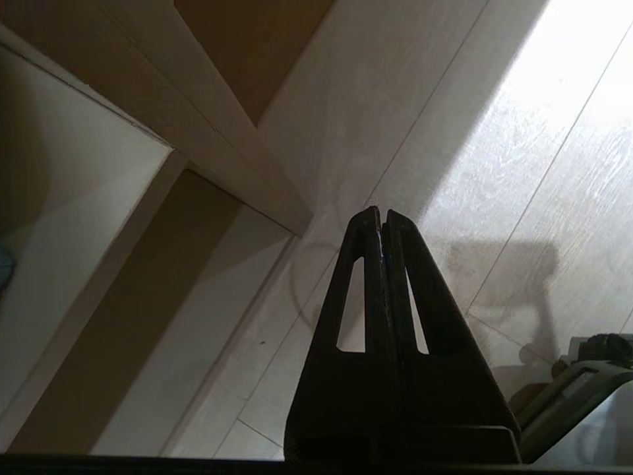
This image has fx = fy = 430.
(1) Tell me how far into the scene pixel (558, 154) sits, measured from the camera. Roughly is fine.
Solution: 58 cm, roughly.
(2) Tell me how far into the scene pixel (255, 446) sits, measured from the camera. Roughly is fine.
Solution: 61 cm, roughly.
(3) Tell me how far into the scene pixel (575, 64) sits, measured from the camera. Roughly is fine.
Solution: 58 cm, roughly.
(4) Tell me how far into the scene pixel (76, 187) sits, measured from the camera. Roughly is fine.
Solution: 20 cm, roughly.
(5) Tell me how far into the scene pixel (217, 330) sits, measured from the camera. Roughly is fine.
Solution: 55 cm, roughly.
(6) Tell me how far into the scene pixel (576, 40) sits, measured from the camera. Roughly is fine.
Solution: 58 cm, roughly.
